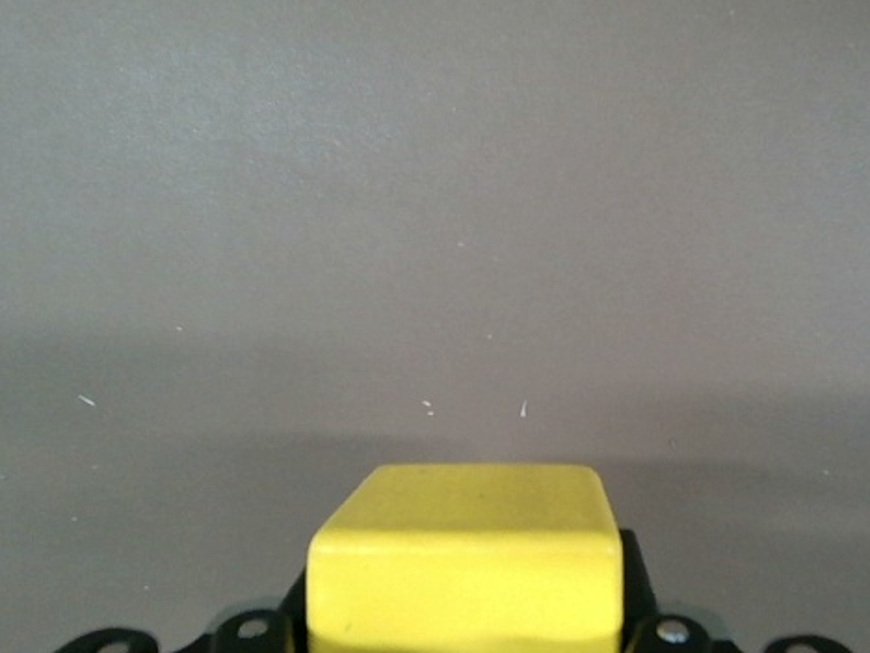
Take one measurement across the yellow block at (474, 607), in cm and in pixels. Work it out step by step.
True span ≈ 4.9 cm
Opposite edges: (307, 607), (619, 607)
Span in the image = 619 − 307 = 312 px
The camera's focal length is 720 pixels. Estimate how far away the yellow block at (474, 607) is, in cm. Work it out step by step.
Distance = focal length × true span / span in the image = 720 × 4.9 / 312 = 11.3 cm
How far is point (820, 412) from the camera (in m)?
0.237
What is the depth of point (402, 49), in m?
0.236
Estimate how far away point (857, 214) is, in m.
0.232
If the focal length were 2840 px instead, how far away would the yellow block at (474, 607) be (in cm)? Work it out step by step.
Distance = focal length × true span / span in the image = 2840 × 4.9 / 312 = 44.6 cm
